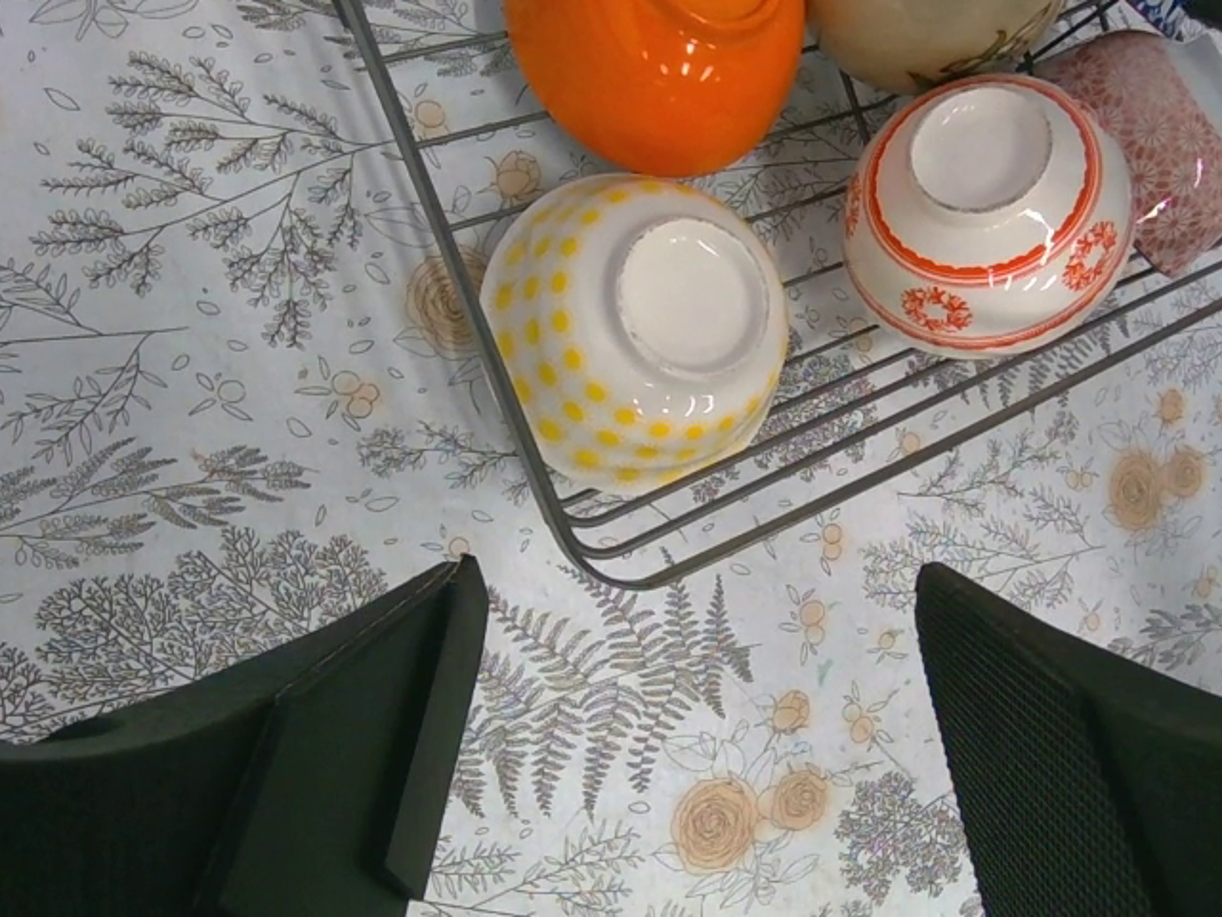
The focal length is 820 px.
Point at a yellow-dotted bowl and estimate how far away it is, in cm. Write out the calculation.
Position in the image: (632, 297)
Opposite edges: (584, 179), (700, 464)
Size in pixels = √((700 - 584)² + (464 - 179)²) = 308 px
Real size ≈ 10.5 cm
Depth = focal length × real size / size in pixels = 820 × 10.5 / 308 = 28.0 cm
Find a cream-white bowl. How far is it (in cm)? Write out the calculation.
Position in the image: (986, 209)
Opposite edges: (844, 215), (1129, 215)
Size in pixels = 1129 - 844 = 285 px
Real size ≈ 10.2 cm
Depth = focal length × real size / size in pixels = 820 × 10.2 / 285 = 29.3 cm
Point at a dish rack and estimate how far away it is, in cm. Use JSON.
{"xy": [867, 390], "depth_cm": 38.3}
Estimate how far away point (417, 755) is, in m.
0.11
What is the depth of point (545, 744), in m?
0.32
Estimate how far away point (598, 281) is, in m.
0.26
